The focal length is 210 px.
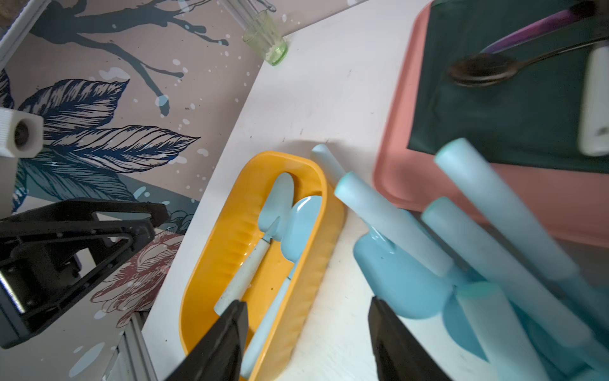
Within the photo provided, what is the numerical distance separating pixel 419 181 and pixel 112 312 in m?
0.654

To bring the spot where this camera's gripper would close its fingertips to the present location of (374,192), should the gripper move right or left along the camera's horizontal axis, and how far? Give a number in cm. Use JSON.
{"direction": "right", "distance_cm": 5.6}

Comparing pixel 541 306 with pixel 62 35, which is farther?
pixel 62 35

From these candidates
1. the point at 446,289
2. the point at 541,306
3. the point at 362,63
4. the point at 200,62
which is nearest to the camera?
the point at 541,306

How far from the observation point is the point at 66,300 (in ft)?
0.456

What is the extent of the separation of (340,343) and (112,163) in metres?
0.516

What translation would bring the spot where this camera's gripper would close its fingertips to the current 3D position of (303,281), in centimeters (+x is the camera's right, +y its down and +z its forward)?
(-0.2, 3.4, 11.3)

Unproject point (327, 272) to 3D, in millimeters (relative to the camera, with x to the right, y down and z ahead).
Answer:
(26, 91, 248)

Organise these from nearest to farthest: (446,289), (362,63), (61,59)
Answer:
(446,289)
(362,63)
(61,59)

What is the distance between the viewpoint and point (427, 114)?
8.98 inches

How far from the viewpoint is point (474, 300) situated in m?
0.139

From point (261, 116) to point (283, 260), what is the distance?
30.3 centimetres

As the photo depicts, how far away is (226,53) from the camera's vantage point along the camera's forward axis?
55.0 centimetres

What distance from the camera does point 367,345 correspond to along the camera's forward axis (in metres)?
0.200

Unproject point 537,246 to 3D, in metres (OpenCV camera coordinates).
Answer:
(0.153, 0.036, 0.140)

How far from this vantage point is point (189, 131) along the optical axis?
52.0cm

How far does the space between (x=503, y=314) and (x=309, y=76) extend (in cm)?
40.5

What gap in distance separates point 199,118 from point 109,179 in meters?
0.220

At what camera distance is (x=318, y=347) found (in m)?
0.225

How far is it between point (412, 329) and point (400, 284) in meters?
0.033

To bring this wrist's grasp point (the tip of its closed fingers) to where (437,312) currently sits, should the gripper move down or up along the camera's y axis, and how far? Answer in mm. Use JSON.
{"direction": "down", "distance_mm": 42}

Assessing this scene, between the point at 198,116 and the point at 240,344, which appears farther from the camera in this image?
the point at 198,116

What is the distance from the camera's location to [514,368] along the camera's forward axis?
12.7cm

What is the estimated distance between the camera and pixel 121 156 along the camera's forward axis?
439 mm

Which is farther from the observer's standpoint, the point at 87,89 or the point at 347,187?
the point at 87,89

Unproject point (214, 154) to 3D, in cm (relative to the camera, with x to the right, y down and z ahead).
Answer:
(-24.3, -8.3, 57.2)

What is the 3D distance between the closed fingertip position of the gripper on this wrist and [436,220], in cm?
12.8
